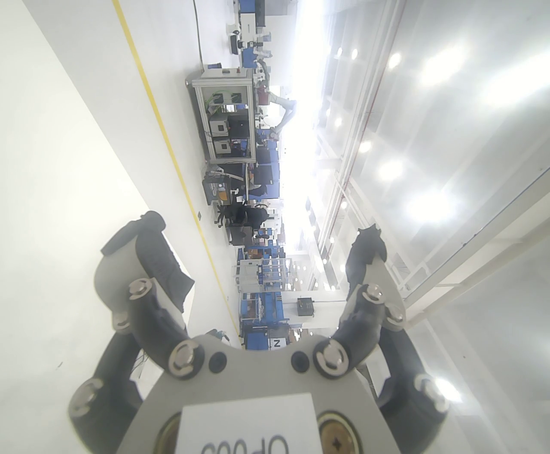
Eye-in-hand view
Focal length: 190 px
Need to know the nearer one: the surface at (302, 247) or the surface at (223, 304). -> The nearer one is the surface at (223, 304).
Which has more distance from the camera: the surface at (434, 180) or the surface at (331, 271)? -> Looks like the surface at (331, 271).
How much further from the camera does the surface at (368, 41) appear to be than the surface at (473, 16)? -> My estimate is 8.0 feet.
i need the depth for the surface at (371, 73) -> Roughly 19.9 feet from the viewpoint.
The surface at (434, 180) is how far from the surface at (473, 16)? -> It comes to 10.4 feet.
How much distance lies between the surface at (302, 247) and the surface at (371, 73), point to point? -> About 21.3 feet apart.
